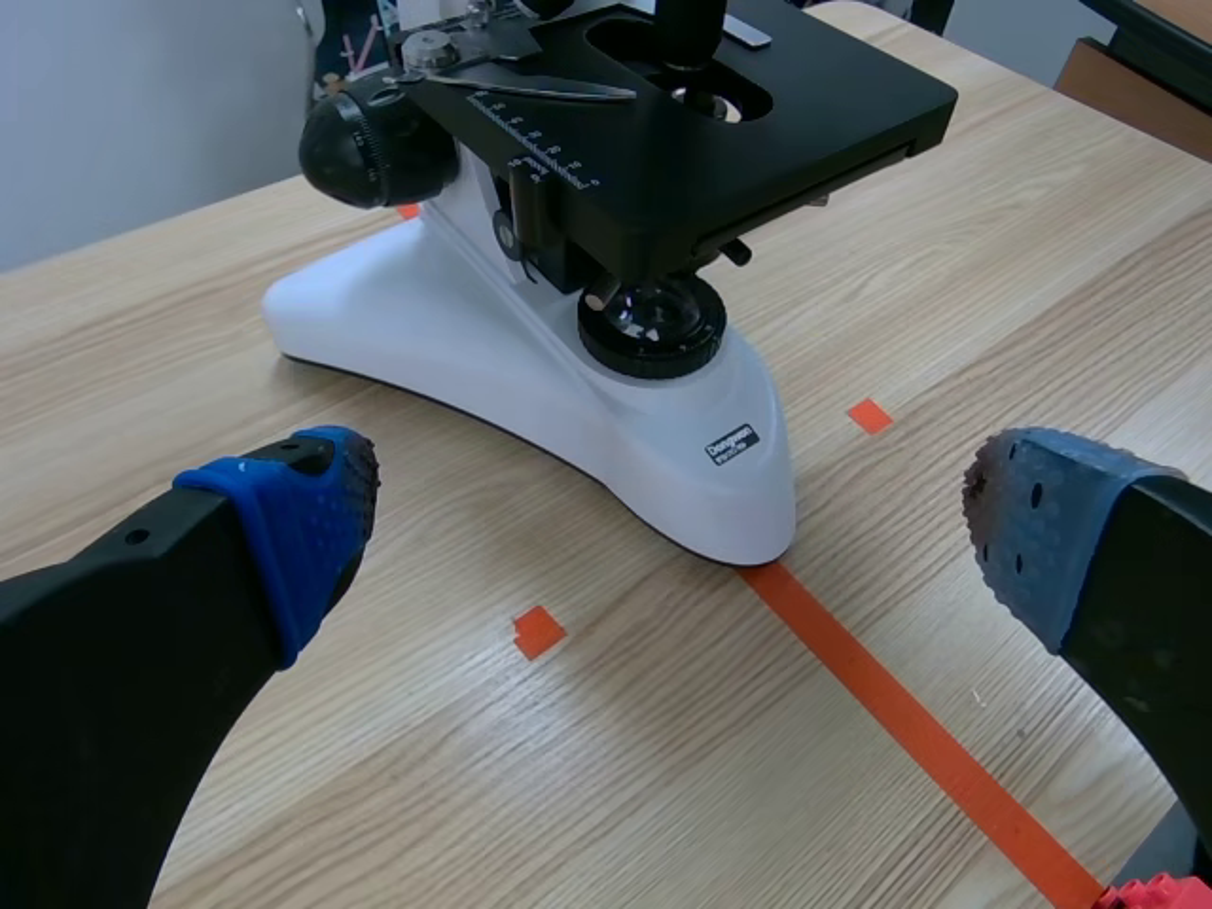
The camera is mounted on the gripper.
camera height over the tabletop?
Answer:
The camera is at 0.303 m.
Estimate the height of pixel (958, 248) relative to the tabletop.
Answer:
It's 0.000 m up.
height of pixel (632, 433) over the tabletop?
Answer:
Its height is 0.062 m.
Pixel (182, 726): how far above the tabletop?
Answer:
It's 0.223 m up.
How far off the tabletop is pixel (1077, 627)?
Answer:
Its height is 0.219 m.
